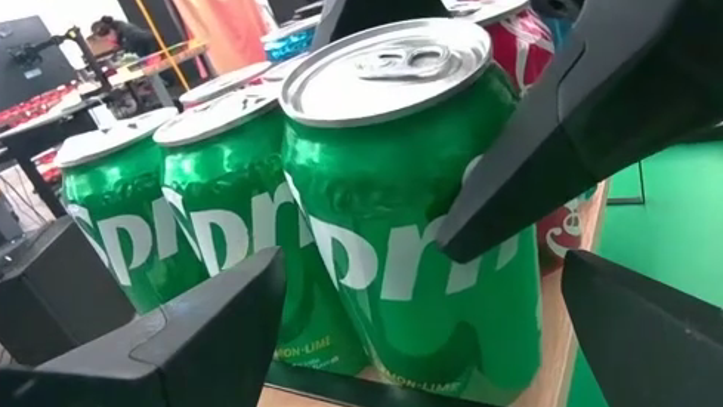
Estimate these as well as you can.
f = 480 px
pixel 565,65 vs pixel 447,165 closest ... pixel 565,65
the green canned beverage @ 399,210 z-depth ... 11.6 cm
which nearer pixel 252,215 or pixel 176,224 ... pixel 252,215
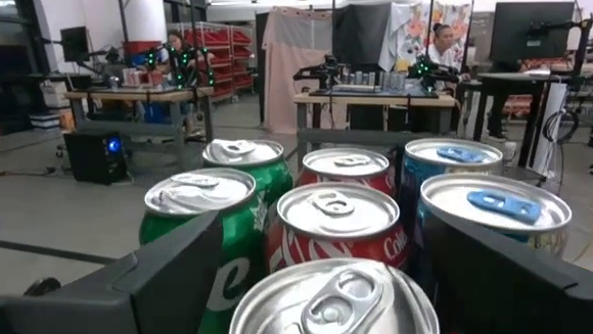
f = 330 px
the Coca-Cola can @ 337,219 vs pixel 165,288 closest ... pixel 165,288
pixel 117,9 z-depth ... 448.1 cm
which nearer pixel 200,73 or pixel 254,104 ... pixel 200,73
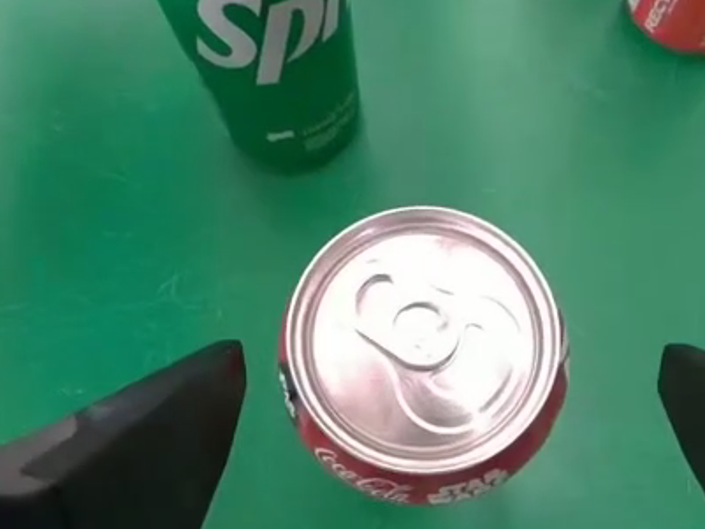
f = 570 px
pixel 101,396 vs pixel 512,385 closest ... pixel 512,385
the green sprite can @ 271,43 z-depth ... 18.9 cm
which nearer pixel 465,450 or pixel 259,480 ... pixel 465,450
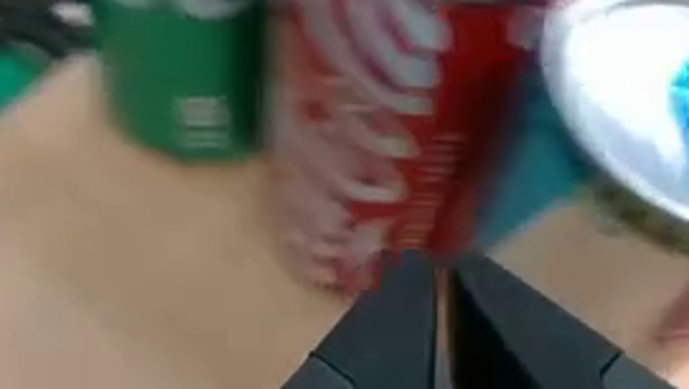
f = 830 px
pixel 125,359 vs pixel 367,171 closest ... pixel 367,171
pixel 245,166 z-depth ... 26.0 cm
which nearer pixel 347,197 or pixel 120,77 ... pixel 347,197
